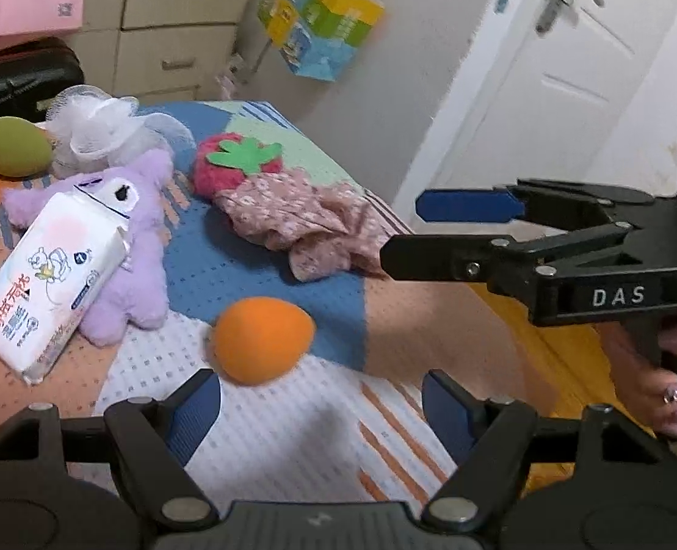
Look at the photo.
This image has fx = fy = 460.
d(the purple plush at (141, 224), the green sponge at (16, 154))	11.9 cm
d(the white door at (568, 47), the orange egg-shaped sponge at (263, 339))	98.5 cm
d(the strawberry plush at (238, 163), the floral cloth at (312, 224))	8.5 cm
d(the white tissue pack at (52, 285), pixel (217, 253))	11.3 cm
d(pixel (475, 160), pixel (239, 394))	87.7 cm
